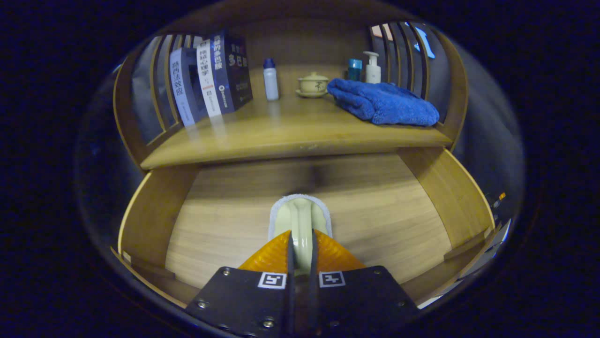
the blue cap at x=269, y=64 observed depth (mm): 265
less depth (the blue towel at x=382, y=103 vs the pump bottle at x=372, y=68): blue towel
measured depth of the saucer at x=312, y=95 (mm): 321
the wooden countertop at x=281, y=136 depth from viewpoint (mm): 167
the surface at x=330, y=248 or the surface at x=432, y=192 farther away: surface at x=432, y=192
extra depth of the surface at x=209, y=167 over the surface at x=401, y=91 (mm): 106
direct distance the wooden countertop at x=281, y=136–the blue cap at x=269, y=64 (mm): 279
